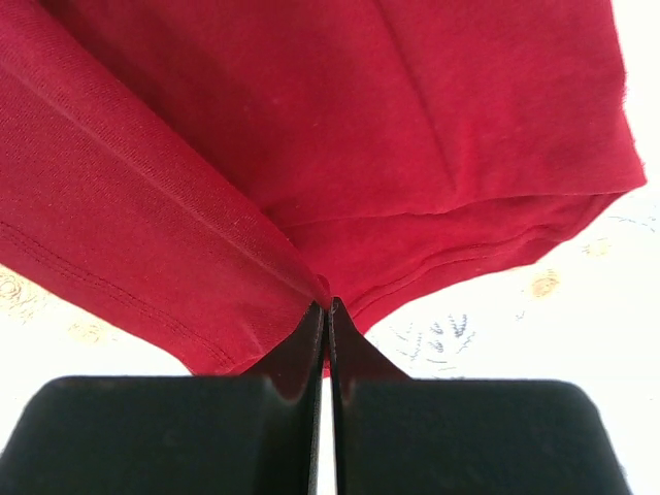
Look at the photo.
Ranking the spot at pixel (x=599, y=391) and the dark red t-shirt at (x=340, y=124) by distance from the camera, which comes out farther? the spot at pixel (x=599, y=391)
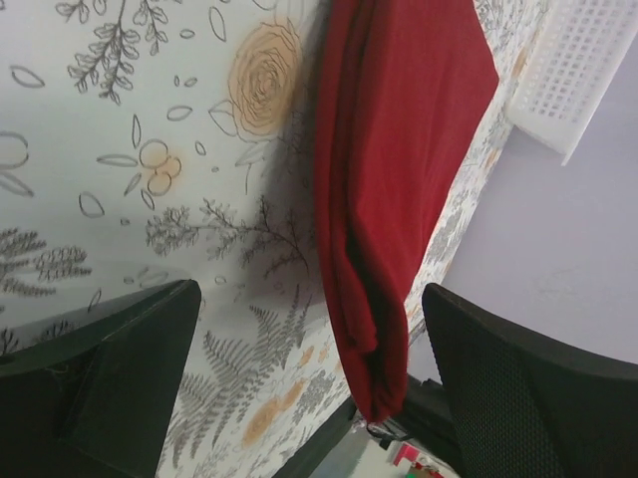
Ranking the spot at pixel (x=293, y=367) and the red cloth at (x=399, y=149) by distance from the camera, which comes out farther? the spot at pixel (x=293, y=367)
